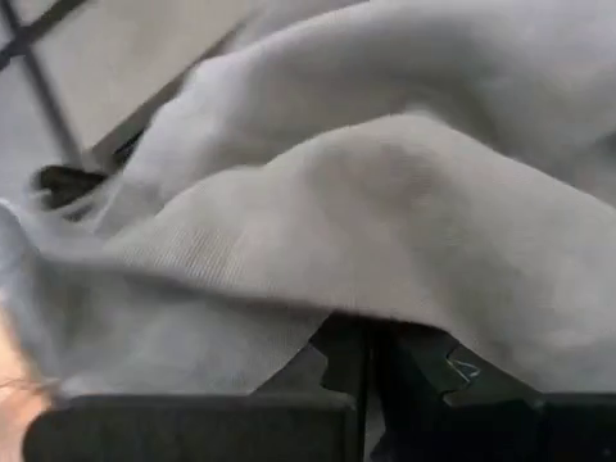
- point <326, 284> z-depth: 8.3 centimetres
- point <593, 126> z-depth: 10.2 centimetres
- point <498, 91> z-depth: 10.5 centimetres
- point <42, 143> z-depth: 135.3 centimetres
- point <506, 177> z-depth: 8.2 centimetres
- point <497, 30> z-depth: 10.1 centimetres
